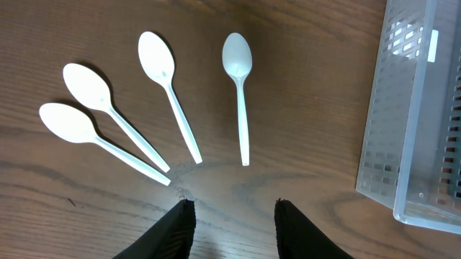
Would lifting the white handle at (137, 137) straight up in the picture leave it on the right side of the image? -> No.
Which half of the photo would a careless crop have to discard to lose the white handle, right or left? -> Left.
